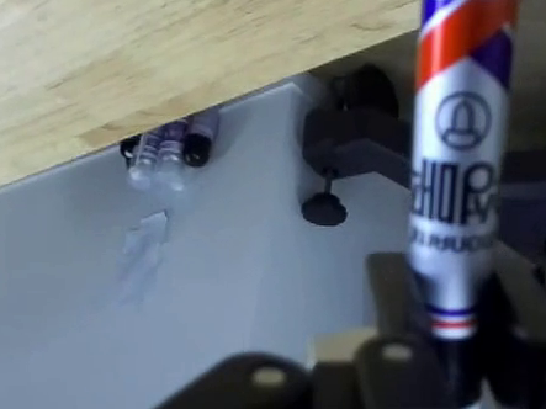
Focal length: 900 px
measured depth of the spot at pixel x=337, y=123 (cm): 155.3
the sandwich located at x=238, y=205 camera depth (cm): Sandwich not found
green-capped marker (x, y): Not visible
depth reading for the marker located at x=468, y=46 (cm): 14.1
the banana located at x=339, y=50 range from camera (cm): No banana in this image
